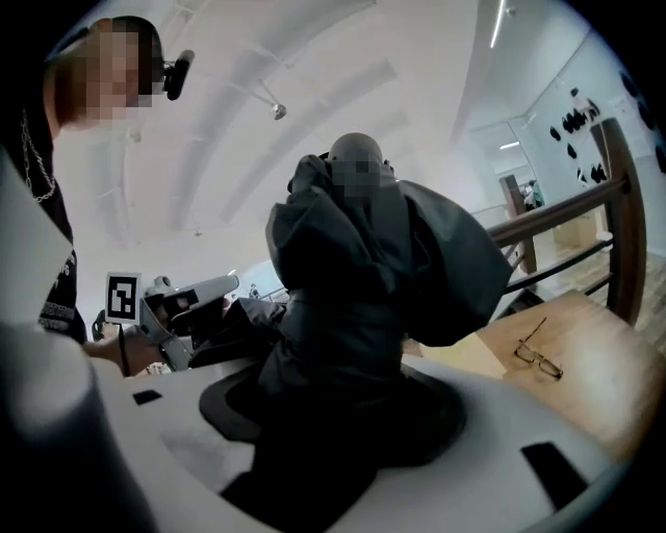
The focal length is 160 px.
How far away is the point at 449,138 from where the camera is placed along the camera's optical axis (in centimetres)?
178.8

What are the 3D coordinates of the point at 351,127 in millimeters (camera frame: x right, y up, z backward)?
(341, 2895, -2572)

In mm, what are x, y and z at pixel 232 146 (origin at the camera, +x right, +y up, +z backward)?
(-1600, 1926, -1839)

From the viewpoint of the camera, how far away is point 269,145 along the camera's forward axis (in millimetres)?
2231

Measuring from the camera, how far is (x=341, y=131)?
102.87 inches

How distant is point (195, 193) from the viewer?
85.26 inches

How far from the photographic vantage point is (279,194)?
3.87 meters

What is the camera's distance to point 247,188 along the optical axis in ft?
9.80

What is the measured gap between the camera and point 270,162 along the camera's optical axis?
8.756 ft

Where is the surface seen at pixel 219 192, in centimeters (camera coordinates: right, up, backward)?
(-231.6, 154.2, -255.6)

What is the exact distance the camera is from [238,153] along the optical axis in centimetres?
204.5

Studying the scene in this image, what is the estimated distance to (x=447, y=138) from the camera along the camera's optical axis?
71.20 inches
